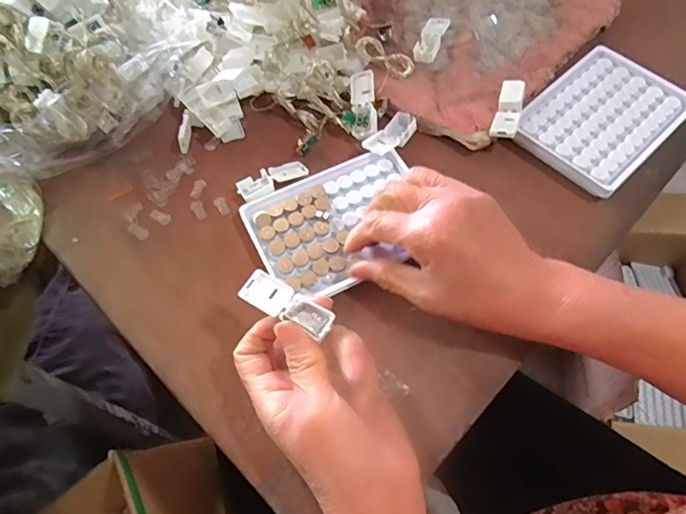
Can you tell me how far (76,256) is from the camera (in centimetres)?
36.4

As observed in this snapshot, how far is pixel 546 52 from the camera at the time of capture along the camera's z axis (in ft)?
1.424

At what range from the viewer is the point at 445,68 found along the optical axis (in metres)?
0.433

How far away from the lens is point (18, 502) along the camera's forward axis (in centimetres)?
63.9

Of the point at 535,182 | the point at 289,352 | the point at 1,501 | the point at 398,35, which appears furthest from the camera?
the point at 1,501

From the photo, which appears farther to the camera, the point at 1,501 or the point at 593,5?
the point at 1,501

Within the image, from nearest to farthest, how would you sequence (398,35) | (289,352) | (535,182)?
1. (289,352)
2. (535,182)
3. (398,35)

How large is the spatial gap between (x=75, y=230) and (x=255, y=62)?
0.659 ft

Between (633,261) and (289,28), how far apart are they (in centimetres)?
97.5

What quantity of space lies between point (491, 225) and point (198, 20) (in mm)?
287

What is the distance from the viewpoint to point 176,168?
40.4 centimetres

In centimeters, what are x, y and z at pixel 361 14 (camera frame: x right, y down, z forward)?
(1.6, -21.0, 43.1)

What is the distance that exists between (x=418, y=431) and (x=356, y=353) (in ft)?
0.236

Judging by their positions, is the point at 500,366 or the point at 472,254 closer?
the point at 472,254

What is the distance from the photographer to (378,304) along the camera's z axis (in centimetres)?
34.5

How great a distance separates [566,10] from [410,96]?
0.186 metres

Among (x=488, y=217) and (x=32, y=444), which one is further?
(x=32, y=444)

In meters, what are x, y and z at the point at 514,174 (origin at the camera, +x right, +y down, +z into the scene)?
(0.136, -0.065, 0.393)

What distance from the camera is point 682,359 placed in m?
0.272

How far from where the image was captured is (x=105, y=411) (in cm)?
63.2

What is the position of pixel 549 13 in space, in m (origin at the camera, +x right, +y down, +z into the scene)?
(0.191, -0.226, 0.461)

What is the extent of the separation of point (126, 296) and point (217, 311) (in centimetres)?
6.5

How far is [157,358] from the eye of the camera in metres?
0.326
